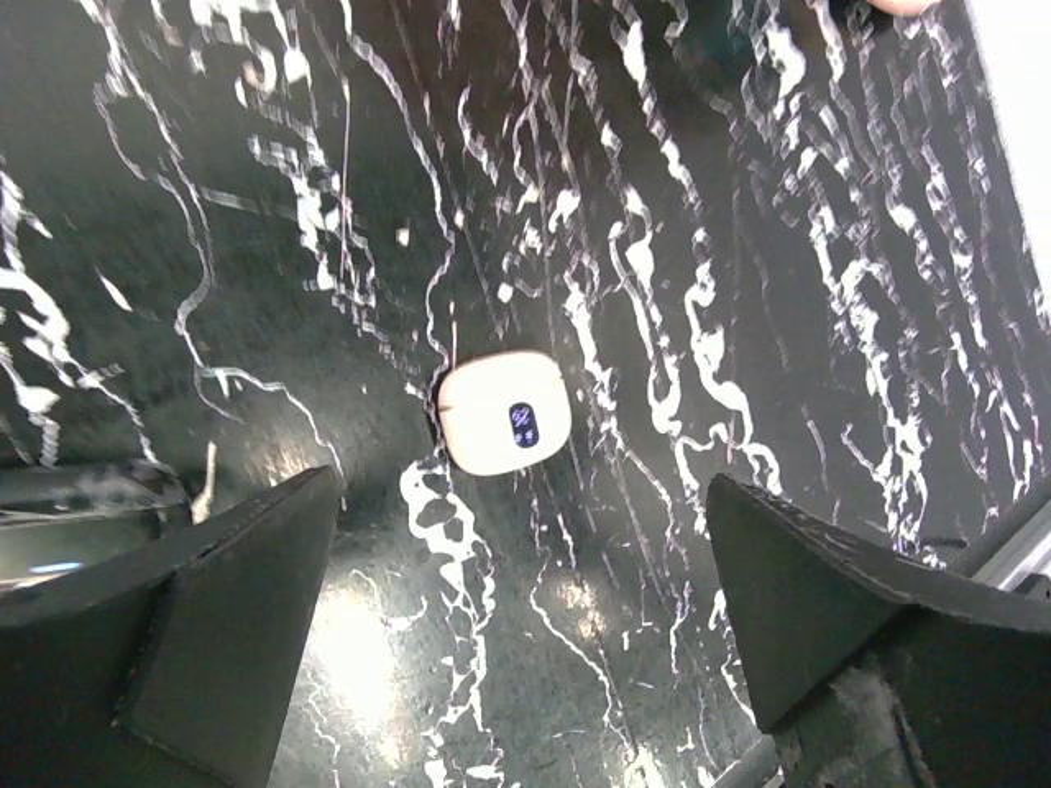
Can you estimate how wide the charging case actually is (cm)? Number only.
5.3
